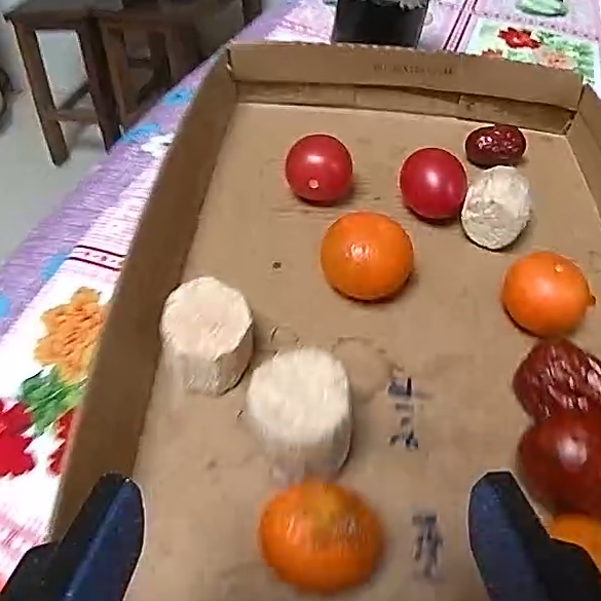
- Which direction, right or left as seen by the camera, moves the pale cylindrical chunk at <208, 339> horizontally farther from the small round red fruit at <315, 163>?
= left
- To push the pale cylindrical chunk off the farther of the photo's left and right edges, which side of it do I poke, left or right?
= left
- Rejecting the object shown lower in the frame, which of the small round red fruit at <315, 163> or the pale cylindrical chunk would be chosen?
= the small round red fruit
